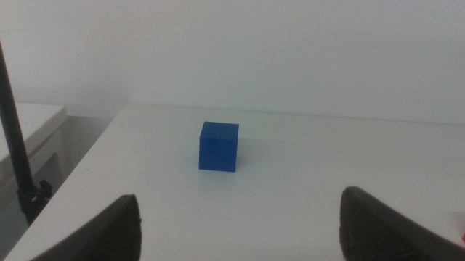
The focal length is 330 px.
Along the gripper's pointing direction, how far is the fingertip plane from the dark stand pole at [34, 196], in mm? The dark stand pole at [34, 196]: 293 millimeters.
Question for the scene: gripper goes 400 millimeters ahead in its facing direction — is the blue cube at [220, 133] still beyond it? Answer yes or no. No.
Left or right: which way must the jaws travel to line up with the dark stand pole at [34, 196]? I'd say left.
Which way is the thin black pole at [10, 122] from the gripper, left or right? Left.
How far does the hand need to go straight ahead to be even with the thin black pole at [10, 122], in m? That'd be 0.295 meters.
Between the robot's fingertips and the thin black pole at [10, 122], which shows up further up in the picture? The thin black pole at [10, 122] is further up in the picture.
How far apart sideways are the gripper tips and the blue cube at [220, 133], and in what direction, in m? My estimate is 0.019 meters to the left.
